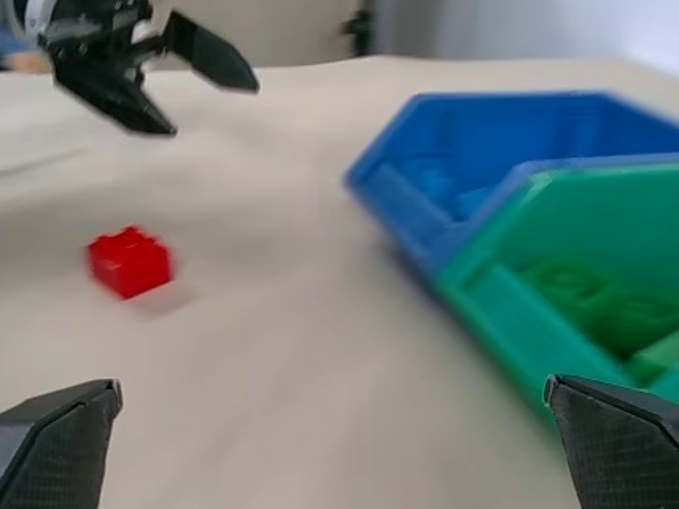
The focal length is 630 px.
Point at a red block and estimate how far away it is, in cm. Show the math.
Position in the image: (131, 261)
Edge pixels: (94, 275), (168, 249)
Size in the image = √((168 - 94)² + (275 - 249)²) = 78 px
Physical size ≈ 3.9 cm
Distance from the camera = focal length · physical size / size in the image = 630 · 3.9 / 78 = 31.5 cm
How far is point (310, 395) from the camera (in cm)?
26.2
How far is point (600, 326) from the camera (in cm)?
26.4
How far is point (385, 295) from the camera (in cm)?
32.6
